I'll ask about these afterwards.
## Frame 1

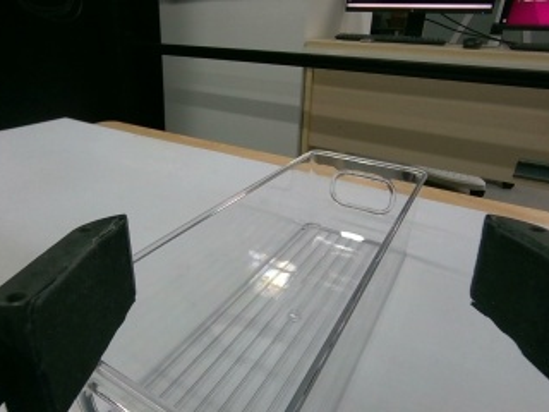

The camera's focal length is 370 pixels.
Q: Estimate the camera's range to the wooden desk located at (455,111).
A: 1.31 m.
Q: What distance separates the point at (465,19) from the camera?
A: 1.90 m.
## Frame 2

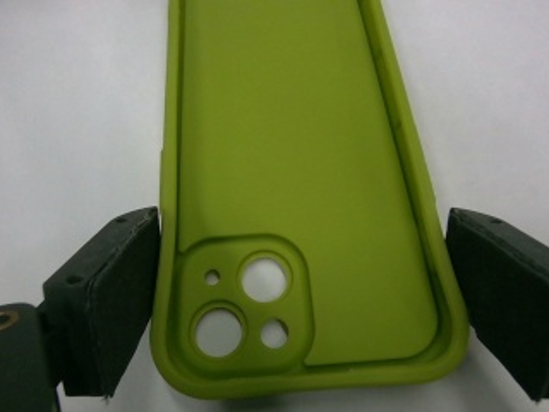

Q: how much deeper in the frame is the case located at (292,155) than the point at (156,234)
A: 0.02 m.
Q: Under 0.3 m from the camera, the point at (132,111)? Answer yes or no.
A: Yes.
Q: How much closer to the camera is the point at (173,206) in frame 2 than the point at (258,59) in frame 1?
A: 1.16 m.
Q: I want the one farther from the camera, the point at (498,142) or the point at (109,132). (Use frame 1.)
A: The point at (498,142).
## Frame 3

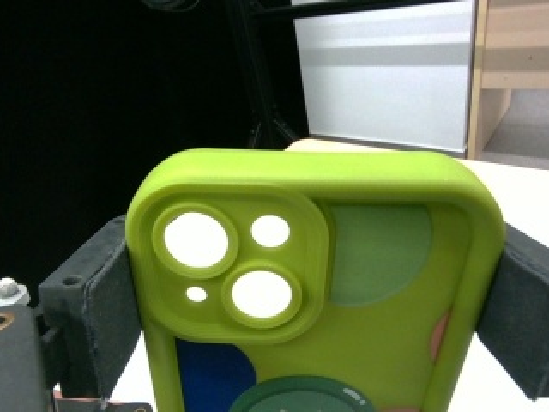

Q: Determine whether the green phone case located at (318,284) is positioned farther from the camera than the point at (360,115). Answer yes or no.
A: No.
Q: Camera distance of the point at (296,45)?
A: 1.37 m.
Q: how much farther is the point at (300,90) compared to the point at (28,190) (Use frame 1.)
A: 1.13 m.
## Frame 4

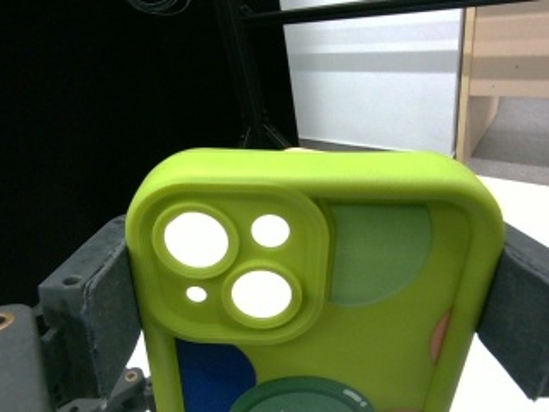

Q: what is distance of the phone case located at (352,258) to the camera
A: 0.08 m.
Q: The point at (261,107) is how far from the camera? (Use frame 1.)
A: 1.66 m.
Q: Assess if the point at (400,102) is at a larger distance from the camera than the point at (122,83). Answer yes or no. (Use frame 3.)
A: Yes.
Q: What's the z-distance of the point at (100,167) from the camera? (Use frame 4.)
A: 1.26 m.
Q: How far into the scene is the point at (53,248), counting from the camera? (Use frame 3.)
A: 1.19 m.
